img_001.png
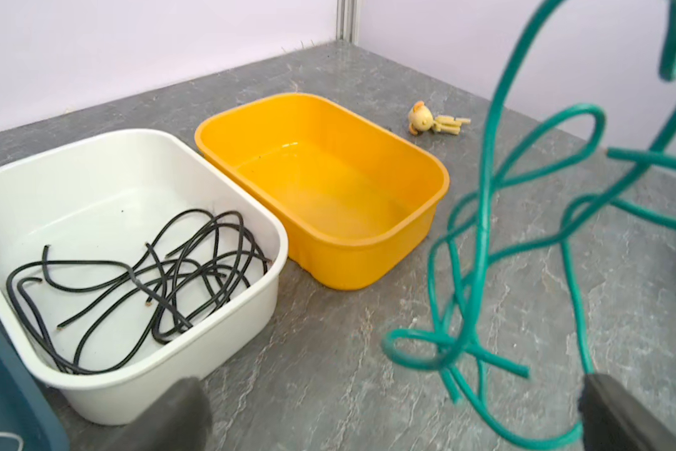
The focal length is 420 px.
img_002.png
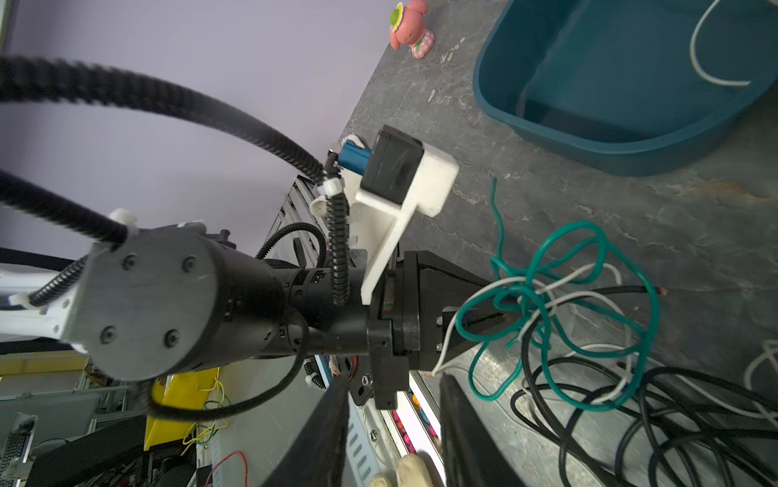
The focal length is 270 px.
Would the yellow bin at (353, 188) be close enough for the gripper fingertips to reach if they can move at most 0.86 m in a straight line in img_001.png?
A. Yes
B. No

A

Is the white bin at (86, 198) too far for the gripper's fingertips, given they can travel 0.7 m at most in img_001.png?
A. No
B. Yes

A

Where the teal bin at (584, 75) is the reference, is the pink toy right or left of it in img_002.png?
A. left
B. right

A

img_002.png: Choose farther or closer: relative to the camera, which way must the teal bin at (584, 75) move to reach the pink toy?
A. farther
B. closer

A

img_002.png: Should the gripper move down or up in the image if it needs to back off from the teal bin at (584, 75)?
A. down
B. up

A

